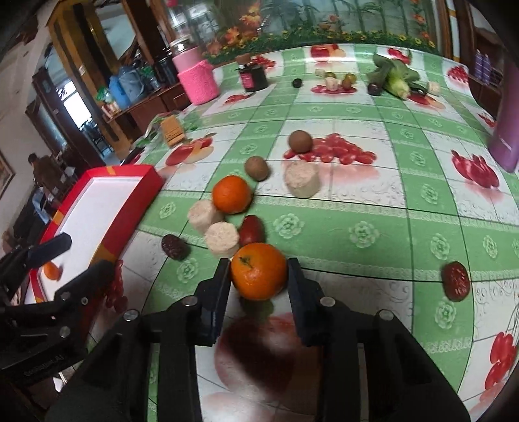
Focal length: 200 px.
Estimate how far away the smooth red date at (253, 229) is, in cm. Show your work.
Real size ≈ 2.0 cm
Edge pixels: (238, 231), (265, 228)
Size in the image = √((265 - 238)² + (231 - 228)²) = 27 px
Distance = focal length × real size / size in the image = 200 × 2.0 / 27 = 14.8 cm
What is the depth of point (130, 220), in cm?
19.4
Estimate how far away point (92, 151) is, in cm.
251.8
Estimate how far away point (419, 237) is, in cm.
11.1
